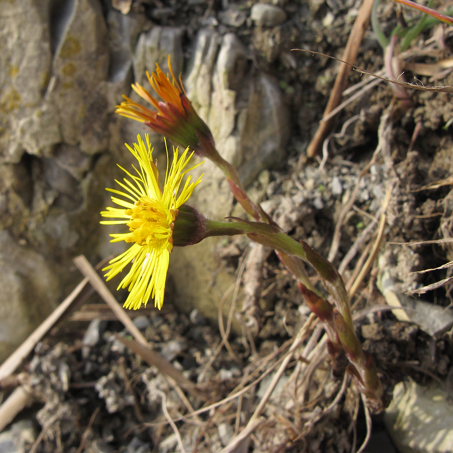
In this photo, does the flower center at 151,224 lie less than 5 centimeters from the point the shot was taken from? Return a boolean. -> false
distance from camera to the dry grass stem at 374,247? Measure in cm. Tell me briefly. -> Roughly 9.8 centimeters.
Can you tell how far the small stone at 267,15 is from the camera? Measure in cm. Tell me briefly. -> Roughly 11.4 centimeters from the viewpoint.
